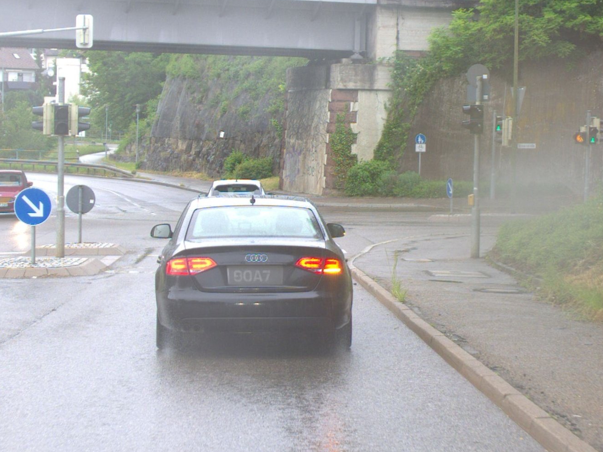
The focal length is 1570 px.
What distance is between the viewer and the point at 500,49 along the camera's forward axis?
62478 mm

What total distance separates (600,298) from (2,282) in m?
10.5

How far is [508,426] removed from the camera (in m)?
10.0

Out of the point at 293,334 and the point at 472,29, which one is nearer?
the point at 293,334

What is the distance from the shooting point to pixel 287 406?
10.9 m

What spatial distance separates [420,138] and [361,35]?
516 cm

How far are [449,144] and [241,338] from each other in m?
50.6

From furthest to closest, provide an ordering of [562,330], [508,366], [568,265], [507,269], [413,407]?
1. [507,269]
2. [568,265]
3. [562,330]
4. [508,366]
5. [413,407]

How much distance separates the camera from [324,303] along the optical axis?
13.0 metres

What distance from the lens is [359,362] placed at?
13295mm

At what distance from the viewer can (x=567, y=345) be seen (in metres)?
14.4

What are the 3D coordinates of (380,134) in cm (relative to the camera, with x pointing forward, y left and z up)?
(6431, -322, 374)

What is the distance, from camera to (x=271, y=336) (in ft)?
42.5

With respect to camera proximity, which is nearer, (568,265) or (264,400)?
(264,400)

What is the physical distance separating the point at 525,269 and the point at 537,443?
1591 centimetres

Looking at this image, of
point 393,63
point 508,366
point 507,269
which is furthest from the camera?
point 393,63

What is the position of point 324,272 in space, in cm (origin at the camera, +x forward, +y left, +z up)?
(1314, -19, -39)

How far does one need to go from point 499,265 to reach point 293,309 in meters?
15.5

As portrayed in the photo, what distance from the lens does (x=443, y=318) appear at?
56.5ft

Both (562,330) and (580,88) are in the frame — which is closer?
(562,330)

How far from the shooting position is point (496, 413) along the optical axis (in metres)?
10.6

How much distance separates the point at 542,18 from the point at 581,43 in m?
2.42

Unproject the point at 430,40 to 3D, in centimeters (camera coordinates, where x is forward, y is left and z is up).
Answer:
(6453, -530, 758)
